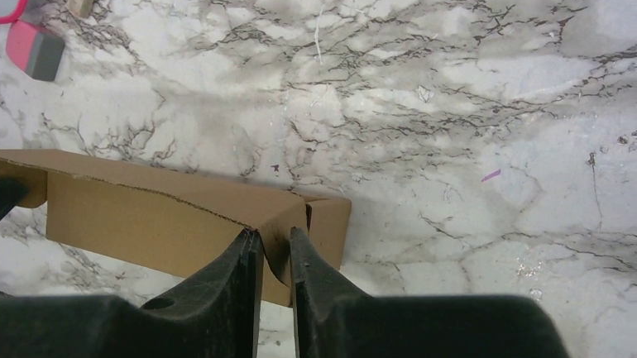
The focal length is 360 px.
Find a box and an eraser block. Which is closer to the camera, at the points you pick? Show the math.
Box: at (160, 218), depth ≈ 19.7 cm
Eraser block: at (34, 45), depth ≈ 32.7 cm
Compare the depths: 19.7 < 32.7
Closer to the camera: box
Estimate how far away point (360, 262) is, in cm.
25.6
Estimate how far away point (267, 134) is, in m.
0.272
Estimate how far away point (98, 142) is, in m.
0.339
